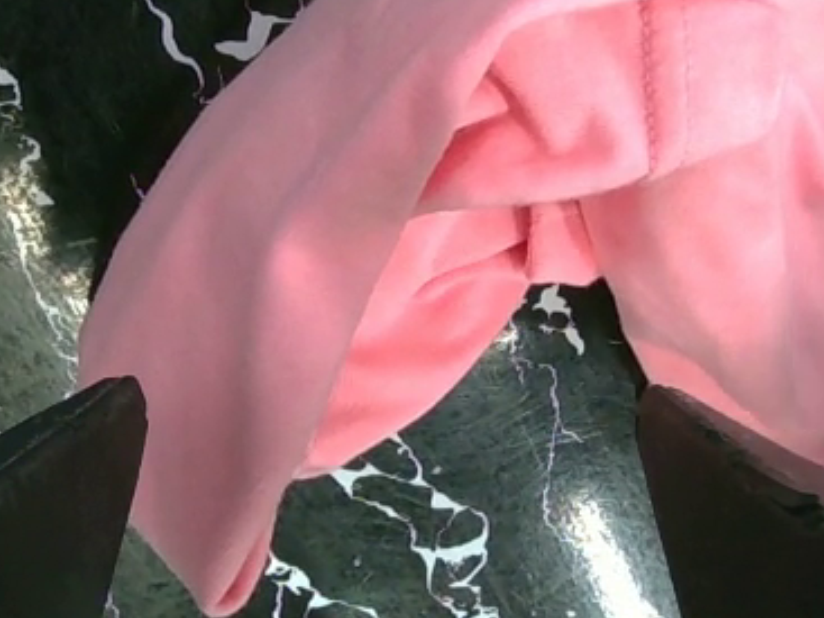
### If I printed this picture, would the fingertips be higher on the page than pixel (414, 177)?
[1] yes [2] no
2

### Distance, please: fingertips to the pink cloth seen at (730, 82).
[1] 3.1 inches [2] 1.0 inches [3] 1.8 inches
1

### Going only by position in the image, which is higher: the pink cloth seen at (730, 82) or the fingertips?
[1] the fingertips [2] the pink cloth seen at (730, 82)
2

